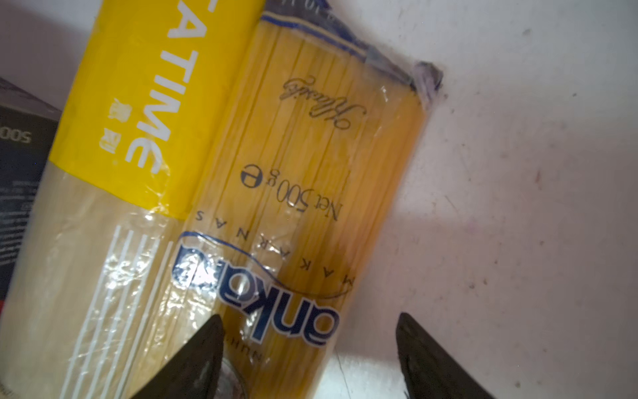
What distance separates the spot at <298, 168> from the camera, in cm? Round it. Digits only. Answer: 9
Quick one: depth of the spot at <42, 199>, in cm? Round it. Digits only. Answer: 11
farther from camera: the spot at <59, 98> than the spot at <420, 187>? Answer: yep
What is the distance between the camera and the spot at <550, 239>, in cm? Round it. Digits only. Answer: 10
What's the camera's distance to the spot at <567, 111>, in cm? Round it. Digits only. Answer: 10
